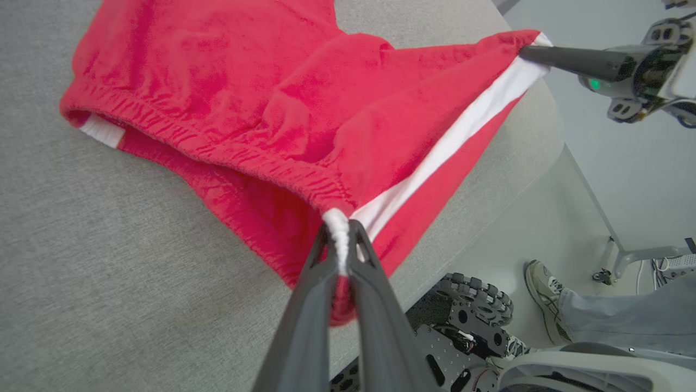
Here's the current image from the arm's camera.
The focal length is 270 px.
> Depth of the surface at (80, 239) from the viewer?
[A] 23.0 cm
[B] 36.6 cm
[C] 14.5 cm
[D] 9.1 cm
C
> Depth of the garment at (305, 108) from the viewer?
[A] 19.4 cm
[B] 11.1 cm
A
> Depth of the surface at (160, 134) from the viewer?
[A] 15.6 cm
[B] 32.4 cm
A
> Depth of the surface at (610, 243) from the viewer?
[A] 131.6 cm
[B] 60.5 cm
A
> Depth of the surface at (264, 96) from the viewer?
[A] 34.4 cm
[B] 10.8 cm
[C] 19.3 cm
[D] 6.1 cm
C
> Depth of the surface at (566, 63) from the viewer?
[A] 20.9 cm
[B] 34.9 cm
A
